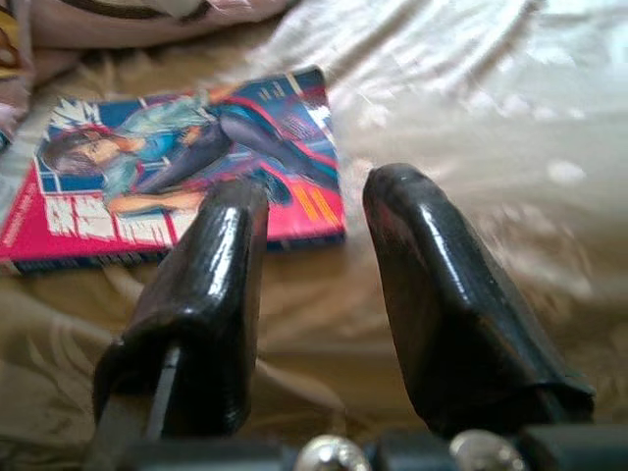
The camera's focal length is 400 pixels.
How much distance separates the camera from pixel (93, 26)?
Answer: ~0.352m
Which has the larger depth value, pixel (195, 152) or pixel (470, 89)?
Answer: pixel (470, 89)
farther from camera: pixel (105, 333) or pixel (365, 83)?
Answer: pixel (365, 83)
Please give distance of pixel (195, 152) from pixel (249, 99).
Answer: ~0.062m
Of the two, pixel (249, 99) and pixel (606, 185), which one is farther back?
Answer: pixel (249, 99)
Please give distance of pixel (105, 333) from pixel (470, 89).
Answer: ~0.321m
